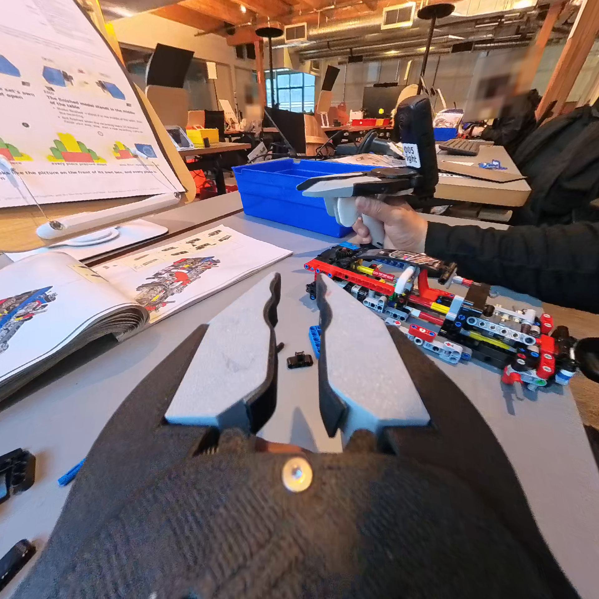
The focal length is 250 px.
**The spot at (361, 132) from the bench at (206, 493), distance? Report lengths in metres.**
It comes to 5.236 metres.

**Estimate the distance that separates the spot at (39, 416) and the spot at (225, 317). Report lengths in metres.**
~0.207 metres

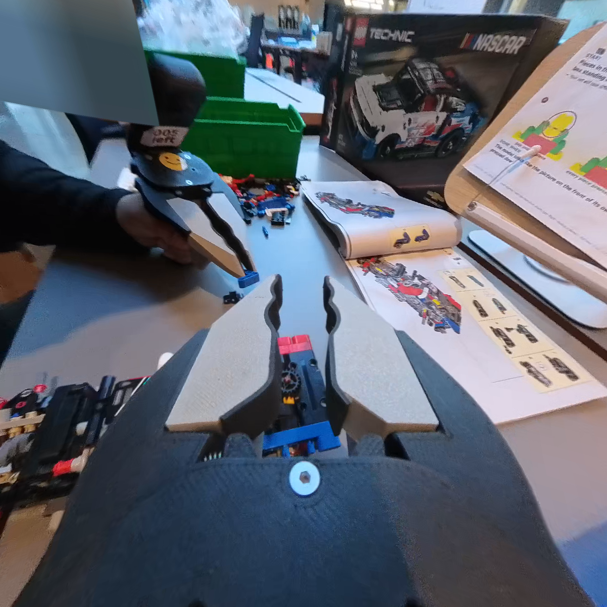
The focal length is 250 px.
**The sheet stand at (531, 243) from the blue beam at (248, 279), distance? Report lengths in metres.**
It comes to 0.334 metres.

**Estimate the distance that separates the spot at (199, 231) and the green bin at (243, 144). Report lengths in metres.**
~0.349 metres

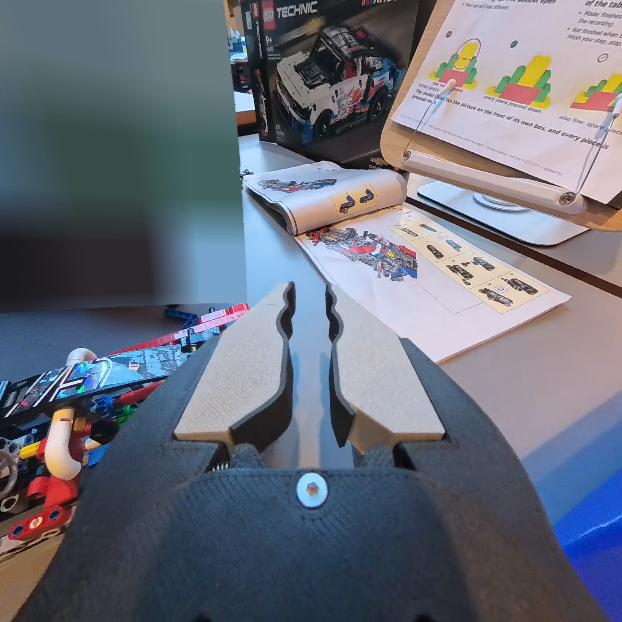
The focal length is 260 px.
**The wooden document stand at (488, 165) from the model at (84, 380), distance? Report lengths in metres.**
It comes to 0.425 metres.

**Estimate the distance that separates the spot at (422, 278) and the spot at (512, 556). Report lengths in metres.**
~0.273 metres

